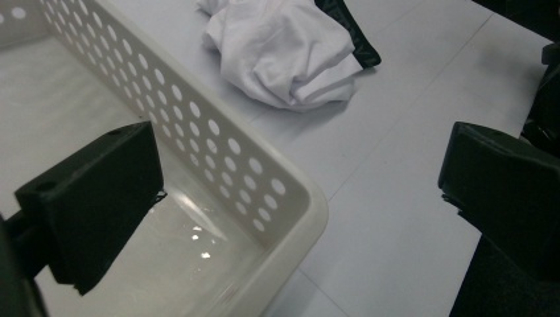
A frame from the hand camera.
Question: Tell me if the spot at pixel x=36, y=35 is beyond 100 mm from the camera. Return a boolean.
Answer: true

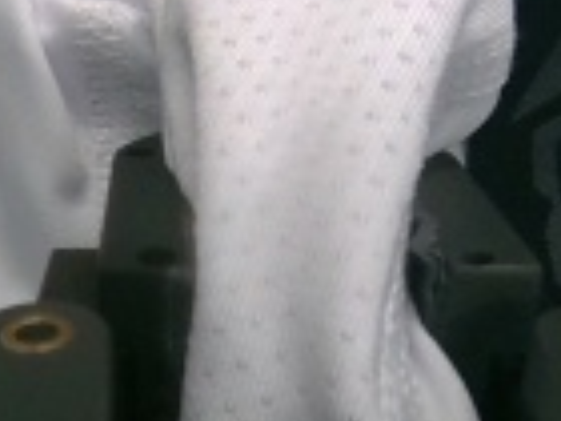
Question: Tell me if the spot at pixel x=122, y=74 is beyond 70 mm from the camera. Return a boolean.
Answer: true

